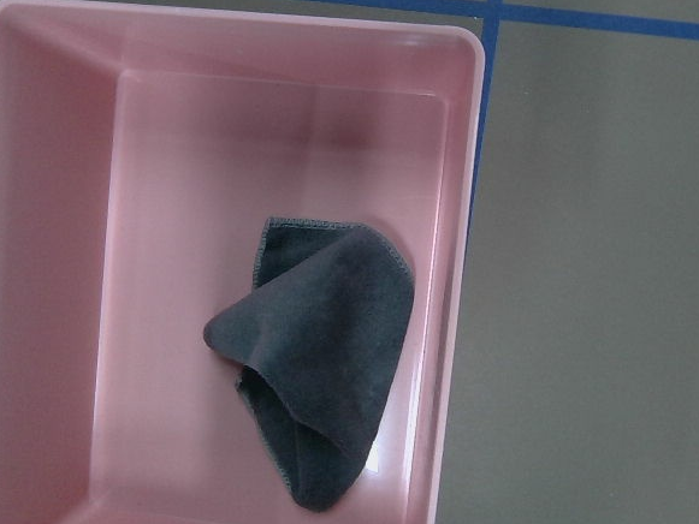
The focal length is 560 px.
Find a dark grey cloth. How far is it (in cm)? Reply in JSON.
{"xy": [314, 334], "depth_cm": 32.3}
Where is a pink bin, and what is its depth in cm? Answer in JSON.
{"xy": [157, 130], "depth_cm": 37.3}
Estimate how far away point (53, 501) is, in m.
0.357
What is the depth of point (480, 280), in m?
0.366
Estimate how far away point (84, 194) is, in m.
0.355
